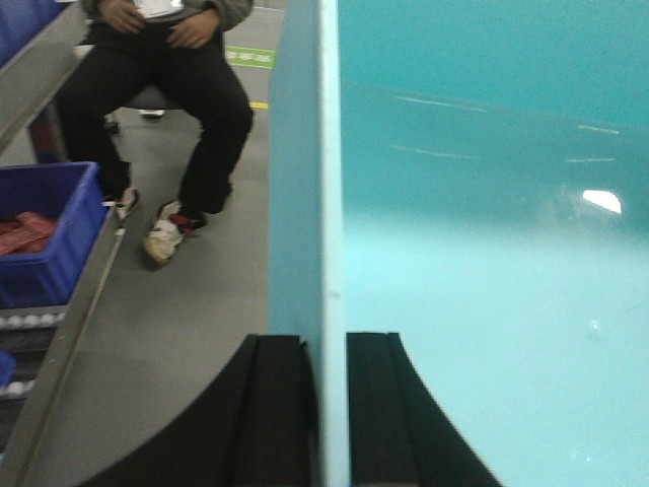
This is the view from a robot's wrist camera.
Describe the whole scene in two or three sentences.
A smooth, shiny turquoise surface with a raised edge fills the right side of the view, with two black gripper fingers at the bottom. On the left, a blue bin holding reddish items sits on a roller track. Behind it, a person in black trousers is seated above a grey floor.

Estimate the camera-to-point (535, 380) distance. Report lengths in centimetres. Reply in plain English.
The distance from the camera to point (535, 380) is 22.3 centimeters.

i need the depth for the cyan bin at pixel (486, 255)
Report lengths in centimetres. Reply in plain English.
Seen from the camera, the cyan bin at pixel (486, 255) lies at a depth of 23.5 centimeters.

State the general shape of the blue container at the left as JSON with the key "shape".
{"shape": "rectangular"}

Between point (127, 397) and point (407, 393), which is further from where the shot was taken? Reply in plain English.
Of point (407, 393) and point (127, 397), the one sitting further away is point (127, 397).

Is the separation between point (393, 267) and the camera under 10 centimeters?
No

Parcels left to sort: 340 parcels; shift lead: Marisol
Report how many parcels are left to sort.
There are 340 parcels left to sort.

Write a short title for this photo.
Gripper at a turquoise edge

